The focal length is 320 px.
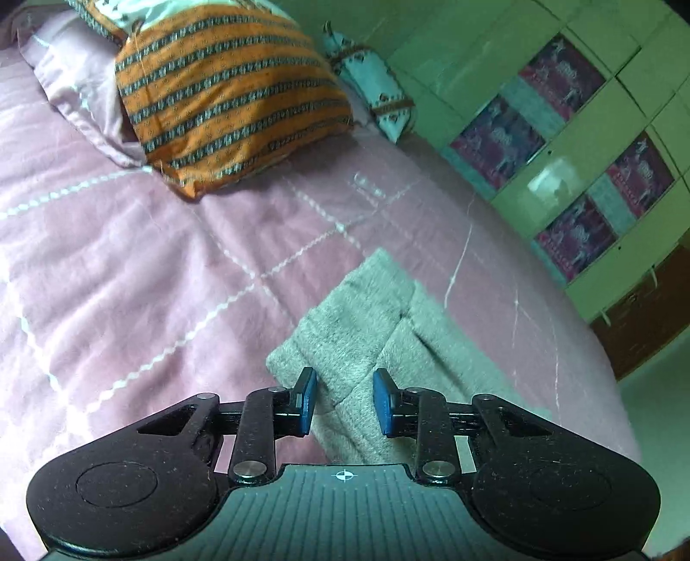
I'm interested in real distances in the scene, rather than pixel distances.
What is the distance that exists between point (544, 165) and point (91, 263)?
6.604ft

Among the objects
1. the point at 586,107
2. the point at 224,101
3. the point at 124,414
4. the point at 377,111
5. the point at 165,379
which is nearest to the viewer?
the point at 124,414

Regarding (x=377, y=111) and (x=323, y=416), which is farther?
(x=377, y=111)

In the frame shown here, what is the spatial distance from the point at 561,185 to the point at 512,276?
53.94 inches

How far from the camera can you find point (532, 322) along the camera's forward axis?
0.569 meters

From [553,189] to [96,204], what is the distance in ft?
6.674

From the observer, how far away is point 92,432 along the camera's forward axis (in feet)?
0.338

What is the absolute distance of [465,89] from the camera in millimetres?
1467

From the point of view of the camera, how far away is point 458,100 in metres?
1.518

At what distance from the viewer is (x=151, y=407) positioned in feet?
0.424

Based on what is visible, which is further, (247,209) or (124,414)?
(247,209)

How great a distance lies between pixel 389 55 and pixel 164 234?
73.60 inches

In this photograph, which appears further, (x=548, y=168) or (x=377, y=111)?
(x=548, y=168)

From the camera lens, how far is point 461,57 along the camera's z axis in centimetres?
137.5

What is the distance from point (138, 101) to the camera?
0.205m

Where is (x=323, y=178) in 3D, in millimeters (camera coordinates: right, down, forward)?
(-23, -148, 388)

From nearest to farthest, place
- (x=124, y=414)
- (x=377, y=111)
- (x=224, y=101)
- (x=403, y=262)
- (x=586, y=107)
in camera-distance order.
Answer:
1. (x=124, y=414)
2. (x=224, y=101)
3. (x=403, y=262)
4. (x=377, y=111)
5. (x=586, y=107)

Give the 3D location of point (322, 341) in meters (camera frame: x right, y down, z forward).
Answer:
(-0.010, 0.023, 0.167)

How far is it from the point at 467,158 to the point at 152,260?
6.134 ft

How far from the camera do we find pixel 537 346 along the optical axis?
0.515 m

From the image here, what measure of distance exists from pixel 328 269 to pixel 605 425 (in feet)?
2.557

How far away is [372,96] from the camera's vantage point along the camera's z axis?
71.5 centimetres

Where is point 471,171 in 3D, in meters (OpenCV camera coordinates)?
(0.745, -0.727, 1.690)
